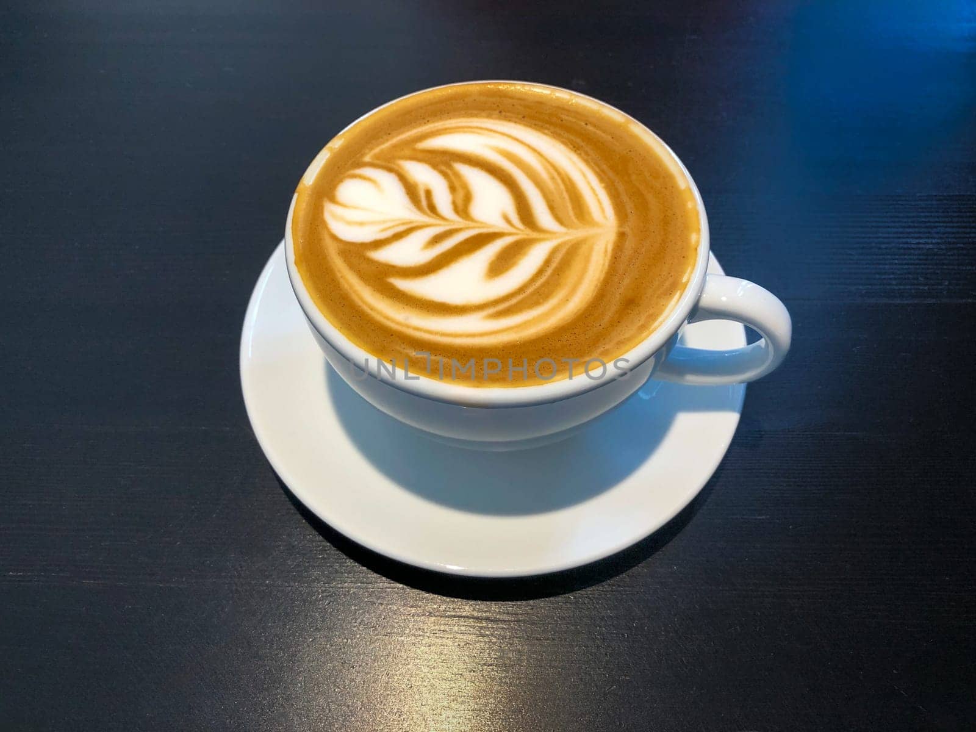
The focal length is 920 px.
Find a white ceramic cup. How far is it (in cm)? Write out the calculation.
Pixel: (566, 394)
Edges: (348, 383), (789, 332)
Apparent size = sqrt((789 - 348)**2 + (383 - 332)**2) = 444 px
Real size ~ 11.2 cm
Distance from the camera = focal length * real size / apparent size = 920 * 11.2 / 444 = 23.2 cm
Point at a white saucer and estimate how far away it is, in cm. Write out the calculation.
Pixel: (471, 483)
Edges: (252, 424), (701, 487)
Apparent size = sqrt((701 - 252)**2 + (487 - 424)**2) = 453 px
Real size ~ 12.9 cm
Distance from the camera = focal length * real size / apparent size = 920 * 12.9 / 453 = 26.2 cm
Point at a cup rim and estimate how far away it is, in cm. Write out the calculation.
Pixel: (531, 390)
Edges: (302, 310), (701, 293)
Apparent size = sqrt((701 - 302)**2 + (310 - 293)**2) = 399 px
Real size ~ 9.6 cm
Distance from the camera = focal length * real size / apparent size = 920 * 9.6 / 399 = 22.1 cm
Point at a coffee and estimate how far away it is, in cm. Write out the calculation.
Pixel: (496, 234)
Edges: (291, 232), (698, 234)
Apparent size = sqrt((698 - 291)**2 + (234 - 232)**2) = 407 px
Real size ~ 10.9 cm
Distance from the camera = focal length * real size / apparent size = 920 * 10.9 / 407 = 24.6 cm
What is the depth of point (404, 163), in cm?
26.2
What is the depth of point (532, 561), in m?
0.242
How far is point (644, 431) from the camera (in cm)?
27.0
